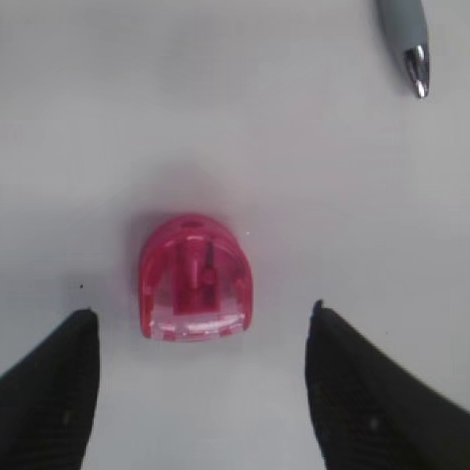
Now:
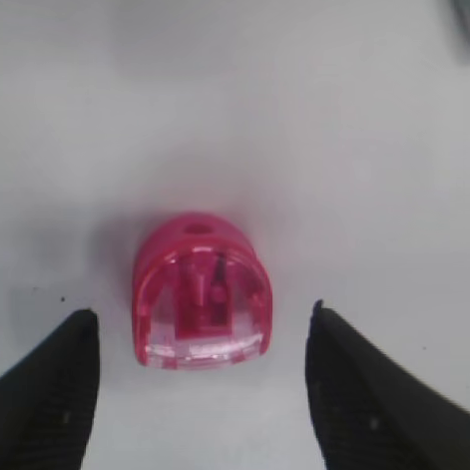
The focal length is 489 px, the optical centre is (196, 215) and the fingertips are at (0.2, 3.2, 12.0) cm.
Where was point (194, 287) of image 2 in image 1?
[189, 271]
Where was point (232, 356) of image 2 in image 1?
[220, 331]
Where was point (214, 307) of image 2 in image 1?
[205, 288]
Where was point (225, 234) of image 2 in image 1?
[213, 226]
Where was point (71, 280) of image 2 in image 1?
[90, 271]
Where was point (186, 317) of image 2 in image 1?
[182, 297]
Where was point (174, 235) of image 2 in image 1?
[172, 228]
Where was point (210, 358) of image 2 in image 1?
[202, 332]
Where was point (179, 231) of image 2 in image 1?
[177, 225]
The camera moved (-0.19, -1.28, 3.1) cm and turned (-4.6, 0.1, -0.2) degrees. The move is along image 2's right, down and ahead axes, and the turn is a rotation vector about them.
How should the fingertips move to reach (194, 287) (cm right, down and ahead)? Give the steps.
Same point in image 1: (189, 271)
Lens distortion: small
Corrected for the turn = (189, 271) rotated by (4.6, -0.1, 0.2) degrees = (188, 231)
Parallax in y = 231 - 287 = -56 px
Pixels from centre = 231 - 215 = 16 px
Depth = (focal length × move down - pixels from centre × move ahead) / parallax = (489 × (-1.28) - 16 × 3.1) / (-56) = (-625.92 - 49.6) / (-56) = -675.52 / (-56) = 12.1 cm
Right of the camera = (x - centre x) × depth / focal length = (194 - 196) × 12.1 / 489 = 0.0 cm
Down from the camera = (y - centre y) × depth / focal length = (287 - 215) × 12.1 / 489 = 1.8 cm
From the fingertips = (right, down, depth) - fingertips = (0.0, 1.8, 12.1) - (0.2, 3.2, 12.0) = (-0.2, -1.4, 0.1) cm
Between the fingers? maybe
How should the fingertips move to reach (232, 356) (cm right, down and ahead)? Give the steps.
Same point in image 1: (220, 331)
Lens distortion: small
Corrected for the turn = (220, 331) rotated by (4.6, -0.1, 0.2) degrees = (218, 290)
Parallax in y = 290 - 356 = -66 px
Pixels from centre = 290 - 215 = 75 px
Depth = (focal length × move down - pixels from centre × move ahead) / parallax = (489 × (-1.28) - 75 × 3.1) / (-66) = (-625.92 - 232.5) / (-66) = -858.42 / (-66) = 13.0 cm
Right of the camera = (x - centre x) × depth / focal length = (232 - 196) × 13.0 / 489 = 1.0 cm
Down from the camera = (y - centre y) × depth / focal length = (356 - 215) × 13.0 / 489 = 3.7 cm
From the fingertips = (right, down, depth) - fingertips = (1.0, 3.7, 13.0) - (0.2, 3.2, 12.0) = (0.8, 0.5, 1.0) cm
Between the fingers? maybe
